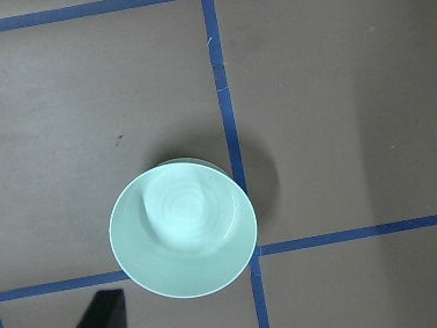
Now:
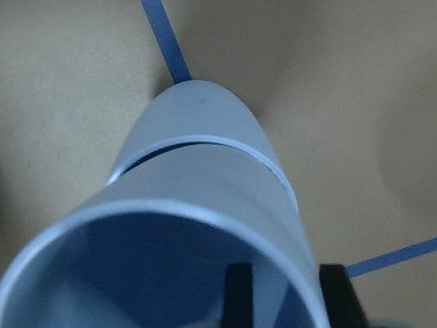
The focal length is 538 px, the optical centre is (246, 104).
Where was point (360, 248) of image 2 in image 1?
[53, 271]
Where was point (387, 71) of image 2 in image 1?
[71, 149]
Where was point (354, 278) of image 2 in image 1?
[49, 294]
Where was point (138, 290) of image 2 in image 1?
out of view
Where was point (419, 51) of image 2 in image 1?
[91, 140]
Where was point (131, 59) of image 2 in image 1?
out of view
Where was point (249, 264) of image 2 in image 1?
moved
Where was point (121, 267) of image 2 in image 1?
out of view
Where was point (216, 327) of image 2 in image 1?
on the gripper
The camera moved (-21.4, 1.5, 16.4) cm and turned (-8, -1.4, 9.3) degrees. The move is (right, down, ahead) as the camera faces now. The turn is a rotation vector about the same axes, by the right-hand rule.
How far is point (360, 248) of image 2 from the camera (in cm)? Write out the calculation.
Same point in image 1: (53, 271)
Lens distortion: small
Without the rotation = (53, 271) rotated by (8, 1.4, -9.3) degrees = (96, 217)
Shift in x = 96 - 360 = -264 px
Pixels from centre = 96 - 246 = -150 px
Depth = (focal length * move right - pixels from centre * move ahead) / shift = (538 * (-21.4) - (-150) * 16.4) / (-264) = (-11513.2 - (-2460)) / (-264) = -9053.2 / (-264) = 34.3 cm
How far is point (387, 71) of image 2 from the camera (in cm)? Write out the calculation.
Same point in image 1: (71, 149)
Lens distortion: small
Without the rotation = (71, 149) rotated by (8, 1.4, -9.3) degrees = (90, 100)
Shift in x = 90 - 387 = -297 px
Pixels from centre = 90 - 246 = -156 px
Depth = (focal length * move right - pixels from centre * move ahead) / shift = (538 * (-21.4) - (-156) * 16.4) / (-297) = (-11513.2 - (-2558.4)) / (-297) = -8954.8 / (-297) = 30.2 cm
